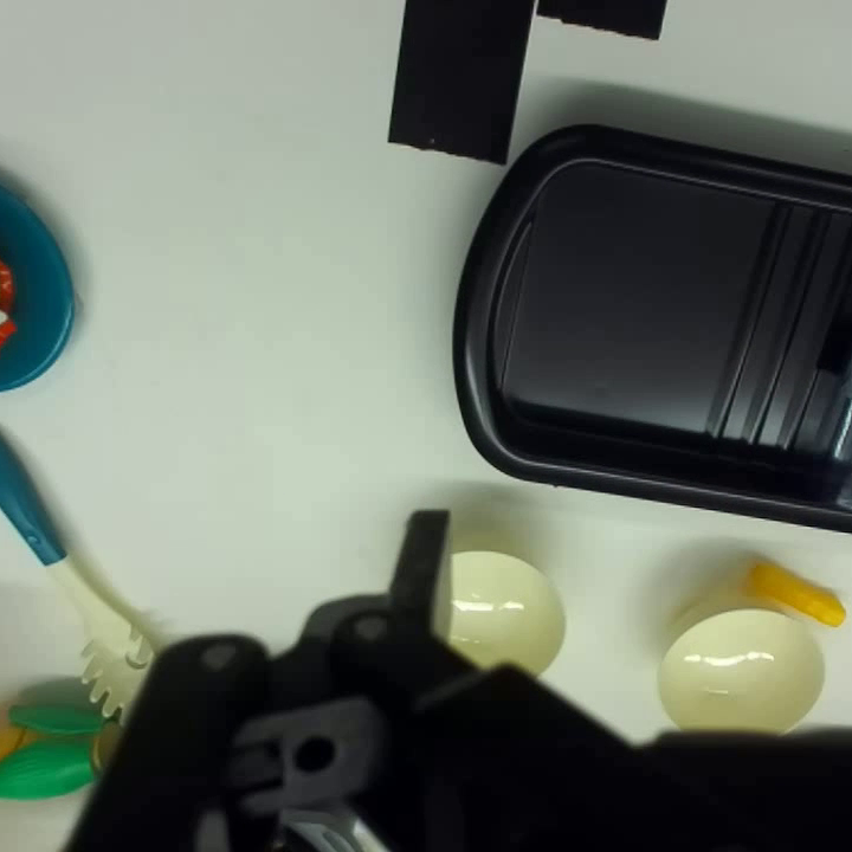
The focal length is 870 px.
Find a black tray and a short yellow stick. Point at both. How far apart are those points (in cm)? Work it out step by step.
Black tray: at (633, 295), depth ~ 37.2 cm
Short yellow stick: at (795, 593), depth ~ 43.3 cm
Offset across the image ~ 16.6 cm
Depth offset = 43.3 - 37.2 = 6.1 cm
Distance = sqrt(offset across the image**2 + depth offset**2) = sqrt(16.6**2 + 6.1**2) = 17.7 cm
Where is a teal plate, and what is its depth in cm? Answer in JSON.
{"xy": [49, 289], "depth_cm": 36.5}
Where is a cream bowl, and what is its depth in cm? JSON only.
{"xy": [741, 671], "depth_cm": 43.4}
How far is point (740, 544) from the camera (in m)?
0.44
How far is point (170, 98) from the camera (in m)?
0.35
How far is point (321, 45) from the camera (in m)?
0.34
